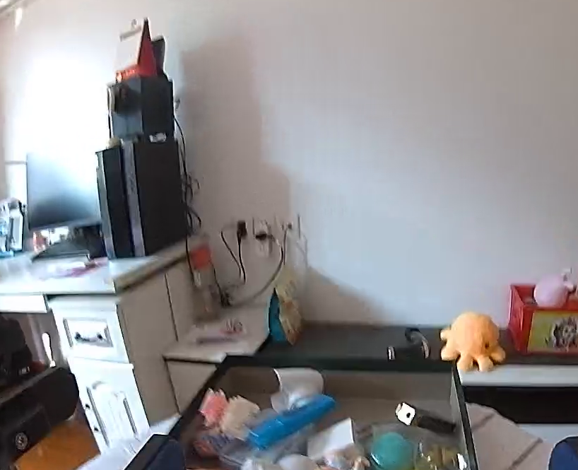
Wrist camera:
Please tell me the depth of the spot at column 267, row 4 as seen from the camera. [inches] 55.8 in
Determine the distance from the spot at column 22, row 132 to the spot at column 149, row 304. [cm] 133.0 cm
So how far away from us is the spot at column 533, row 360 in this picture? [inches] 42.9 in
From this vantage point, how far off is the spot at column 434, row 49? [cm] 128.1 cm
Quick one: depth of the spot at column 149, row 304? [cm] 127.2 cm
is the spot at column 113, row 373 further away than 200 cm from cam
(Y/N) N
